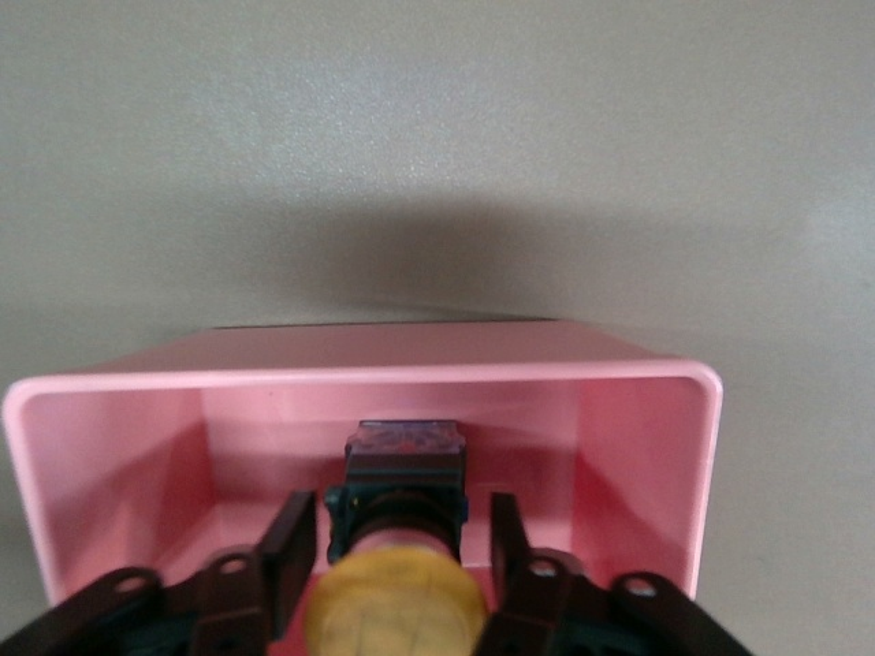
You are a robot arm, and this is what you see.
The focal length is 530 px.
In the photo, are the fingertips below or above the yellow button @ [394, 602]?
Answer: The fingertips appear above the yellow button @ [394, 602] in the photo.
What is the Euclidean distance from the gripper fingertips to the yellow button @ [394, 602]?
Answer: From the fingertips, the distance to the yellow button @ [394, 602] comes to 2.3in.
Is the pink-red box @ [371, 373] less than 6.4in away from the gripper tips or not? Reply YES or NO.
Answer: YES
